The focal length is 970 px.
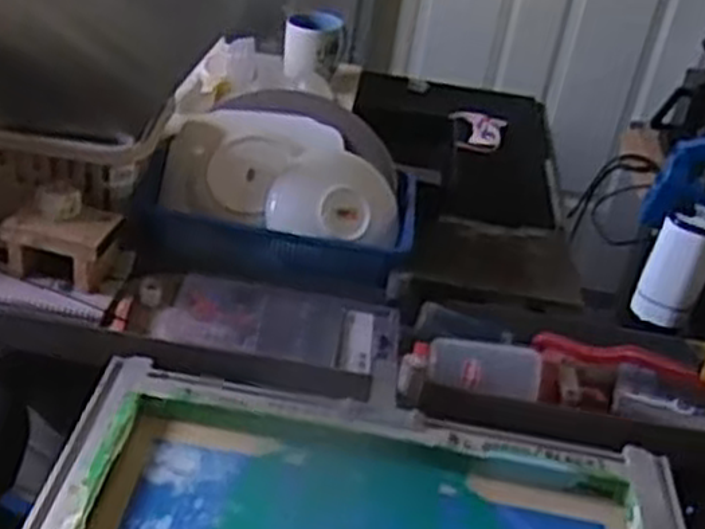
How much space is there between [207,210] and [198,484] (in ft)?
1.316

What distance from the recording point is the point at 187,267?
1084 mm

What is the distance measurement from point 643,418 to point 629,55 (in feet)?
5.875

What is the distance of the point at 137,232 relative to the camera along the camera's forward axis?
44.32 inches

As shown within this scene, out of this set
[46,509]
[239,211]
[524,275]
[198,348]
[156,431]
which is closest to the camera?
[46,509]

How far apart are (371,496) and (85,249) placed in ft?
1.285

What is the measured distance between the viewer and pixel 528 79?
8.785ft

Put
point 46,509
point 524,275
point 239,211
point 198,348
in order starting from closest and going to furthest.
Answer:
point 46,509
point 198,348
point 239,211
point 524,275

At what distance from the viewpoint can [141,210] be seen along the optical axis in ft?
3.829

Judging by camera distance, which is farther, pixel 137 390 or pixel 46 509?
pixel 137 390

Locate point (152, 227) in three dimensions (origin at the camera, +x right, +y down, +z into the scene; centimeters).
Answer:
(-23.6, -4.4, 113.4)

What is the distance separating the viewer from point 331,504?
2.806ft

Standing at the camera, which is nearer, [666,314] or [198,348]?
[198,348]

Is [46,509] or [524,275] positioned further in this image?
[524,275]

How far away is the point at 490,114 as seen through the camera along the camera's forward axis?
1667mm

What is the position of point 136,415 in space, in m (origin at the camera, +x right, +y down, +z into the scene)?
(-0.204, 0.143, 0.904)

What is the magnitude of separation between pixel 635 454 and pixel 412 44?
1.853 metres

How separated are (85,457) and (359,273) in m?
0.389

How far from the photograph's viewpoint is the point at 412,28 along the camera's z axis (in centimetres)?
260.9

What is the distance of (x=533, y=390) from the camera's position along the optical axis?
1.005 m

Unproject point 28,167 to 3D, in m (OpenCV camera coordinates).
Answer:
(-0.369, -0.111, 1.090)

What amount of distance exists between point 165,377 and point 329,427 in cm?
16.9

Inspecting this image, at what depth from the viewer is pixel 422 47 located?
2.631m
